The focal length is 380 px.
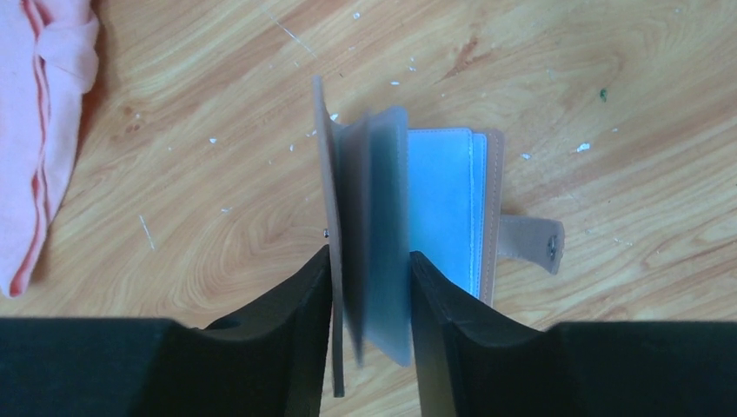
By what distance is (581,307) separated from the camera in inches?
7.21

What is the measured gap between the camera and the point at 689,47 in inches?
6.51

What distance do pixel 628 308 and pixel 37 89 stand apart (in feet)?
1.12

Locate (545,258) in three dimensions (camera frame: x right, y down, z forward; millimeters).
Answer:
(82, 22, 181)

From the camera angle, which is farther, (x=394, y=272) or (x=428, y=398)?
(x=394, y=272)

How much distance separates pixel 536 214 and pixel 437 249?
0.05 metres

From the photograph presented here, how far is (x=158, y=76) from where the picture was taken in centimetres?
21.4

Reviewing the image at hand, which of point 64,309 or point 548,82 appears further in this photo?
point 64,309

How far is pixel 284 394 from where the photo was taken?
0.214ft

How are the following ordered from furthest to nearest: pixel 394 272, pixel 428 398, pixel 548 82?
1. pixel 548 82
2. pixel 394 272
3. pixel 428 398

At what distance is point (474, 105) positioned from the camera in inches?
7.26

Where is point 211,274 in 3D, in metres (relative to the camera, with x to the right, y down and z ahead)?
(-0.096, 0.036, 0.219)

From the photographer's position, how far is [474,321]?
3.18 inches

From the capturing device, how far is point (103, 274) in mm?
233

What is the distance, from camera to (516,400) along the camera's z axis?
1.82 inches

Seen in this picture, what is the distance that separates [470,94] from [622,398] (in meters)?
0.17

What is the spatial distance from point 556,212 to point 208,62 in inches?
7.94

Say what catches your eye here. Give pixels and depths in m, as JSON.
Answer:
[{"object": "table", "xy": [608, 87], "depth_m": 0.173}, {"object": "holder", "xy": [443, 200], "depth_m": 0.185}]
